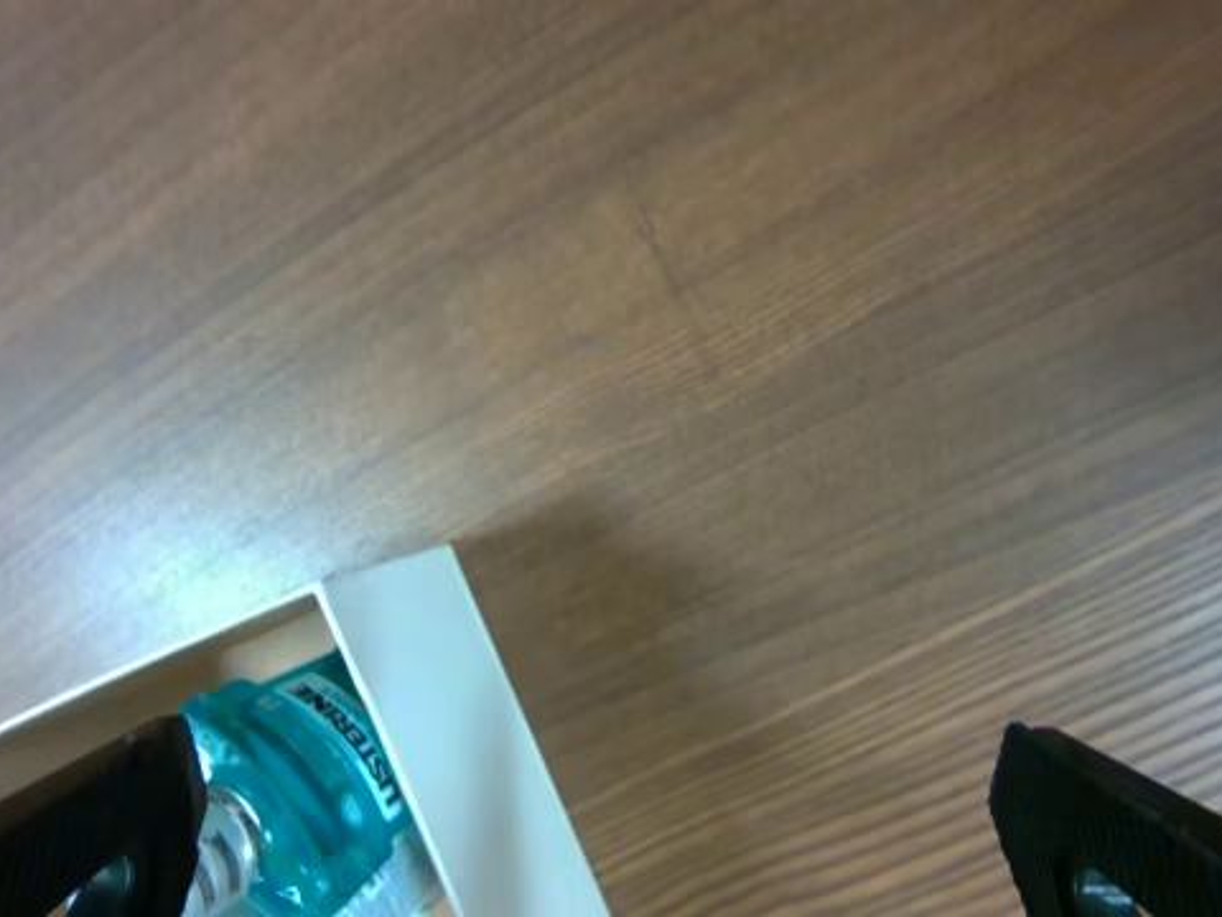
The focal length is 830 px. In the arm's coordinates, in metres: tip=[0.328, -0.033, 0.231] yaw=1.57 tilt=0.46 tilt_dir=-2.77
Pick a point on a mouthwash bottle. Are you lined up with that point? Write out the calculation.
Mouthwash bottle: at (306, 826)
Spot straight below the gripper: (731, 542)
Error right in the picture ≈ -0.113 m
Error up in the picture ≈ -0.070 m
Picture right, in the arm's axes = (cos(yaw), sin(yaw)) = (cos(1.57), sin(1.57)) = (0.001, 1.000)
Picture up, in the arm's axes = (-sin(yaw), cos(yaw)) = (-1.000, 0.001)
Move = error right × picture right + error up × picture up = -0.113 × (0.001, 1.000) + (-0.070) × (-1.000, 0.001) = (0.070, -0.113) m
Target = tip + move = (0.328, -0.033) + (0.070, -0.113) = (0.398, -0.146) m
Length of the move = √(0.070² + (-0.113)²) = 0.133 m
Lined up (within 0.02 m)? 0.133 ≥ 0.02, so no
